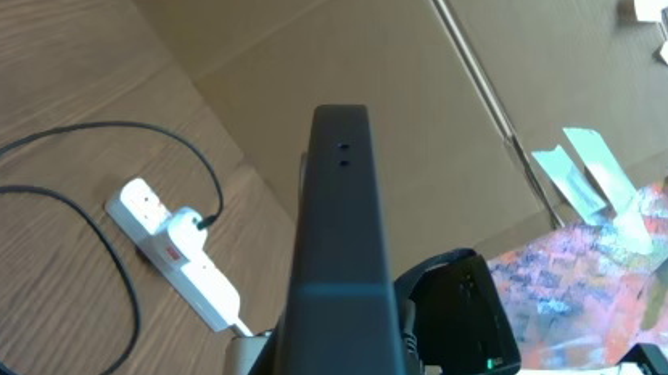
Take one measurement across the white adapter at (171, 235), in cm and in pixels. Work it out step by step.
True span ~ 20.1 cm
Opposite edges: (127, 186), (238, 309)
Span in pixels = sqrt((238 - 127)**2 + (309 - 186)**2) = 166 px
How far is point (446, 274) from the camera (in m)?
0.266
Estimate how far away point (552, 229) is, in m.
1.013
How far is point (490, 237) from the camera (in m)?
1.022
